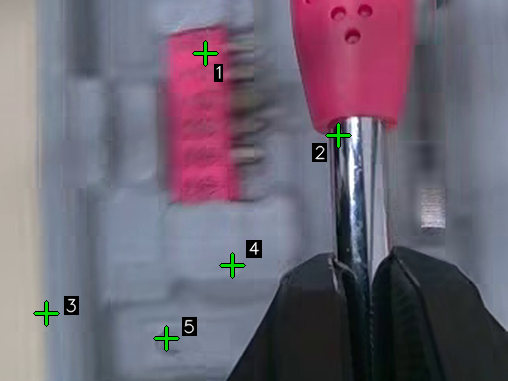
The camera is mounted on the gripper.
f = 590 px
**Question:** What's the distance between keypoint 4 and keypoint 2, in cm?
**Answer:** 7.6cm

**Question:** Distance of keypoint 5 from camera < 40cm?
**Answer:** yep

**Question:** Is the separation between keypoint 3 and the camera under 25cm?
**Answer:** yep

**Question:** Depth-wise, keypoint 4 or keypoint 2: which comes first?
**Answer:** keypoint 2

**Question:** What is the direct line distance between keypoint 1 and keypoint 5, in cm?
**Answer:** 8.3cm

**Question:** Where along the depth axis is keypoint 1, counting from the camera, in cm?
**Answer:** 17.0cm

